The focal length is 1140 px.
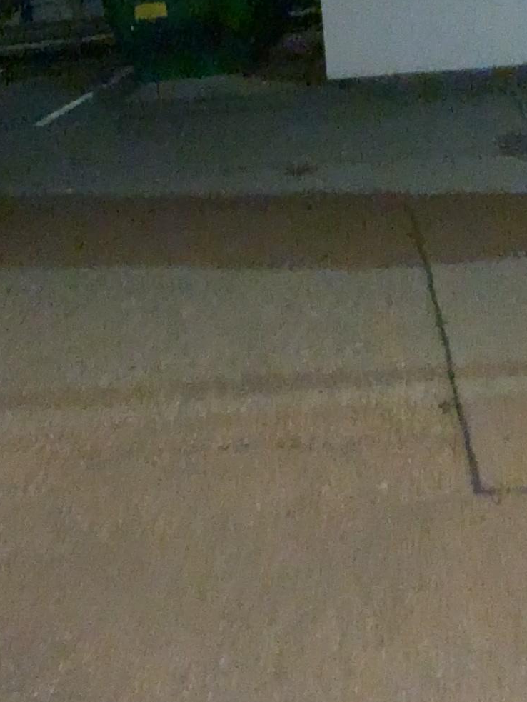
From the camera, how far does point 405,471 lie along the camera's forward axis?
127 inches

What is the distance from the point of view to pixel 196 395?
13.2ft

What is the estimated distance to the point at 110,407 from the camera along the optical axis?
158 inches

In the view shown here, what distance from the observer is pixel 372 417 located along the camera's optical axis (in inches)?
143

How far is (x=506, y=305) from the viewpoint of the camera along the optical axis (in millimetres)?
4689

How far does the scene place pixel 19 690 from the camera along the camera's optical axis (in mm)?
2441

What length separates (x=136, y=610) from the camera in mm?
2689

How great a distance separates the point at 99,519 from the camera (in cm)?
317

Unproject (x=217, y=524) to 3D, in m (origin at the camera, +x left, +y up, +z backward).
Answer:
(0.12, -0.46, -3.05)

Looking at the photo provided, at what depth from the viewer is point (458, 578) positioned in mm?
2655

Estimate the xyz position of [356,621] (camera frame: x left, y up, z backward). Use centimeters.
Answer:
(-21, -60, -254)
